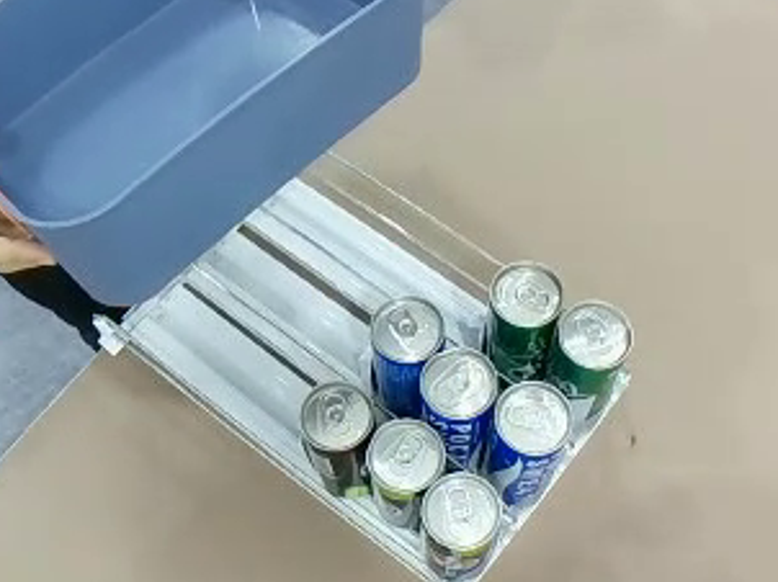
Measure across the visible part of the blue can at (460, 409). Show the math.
Actual size ≈ 4.5 cm
Edges: (423, 409), (493, 409)
Size in pixels = 493 - 423 = 70 px
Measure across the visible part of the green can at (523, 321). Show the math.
Actual size ≈ 4.4 cm
Edges: (491, 320), (555, 323)
Size in pixels = sqrt((555 - 491)^2 + (323 - 320)^2) = 64 px
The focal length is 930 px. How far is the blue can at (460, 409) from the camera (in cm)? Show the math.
Distance = focal length * actual size / size in pixels = 930 * 4.5 / 70 = 59.8 cm
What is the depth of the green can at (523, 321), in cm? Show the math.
Distance = focal length * actual size / size in pixels = 930 * 4.4 / 64 = 63.9 cm
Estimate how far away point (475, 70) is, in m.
0.88
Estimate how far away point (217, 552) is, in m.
0.71
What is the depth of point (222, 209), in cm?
50.2
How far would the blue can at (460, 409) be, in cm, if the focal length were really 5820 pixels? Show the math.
Distance = focal length * actual size / size in pixels = 5820 * 4.5 / 70 = 374.1 cm
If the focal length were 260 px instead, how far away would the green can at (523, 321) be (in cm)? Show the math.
Distance = focal length * actual size / size in pixels = 260 * 4.4 / 64 = 17.9 cm
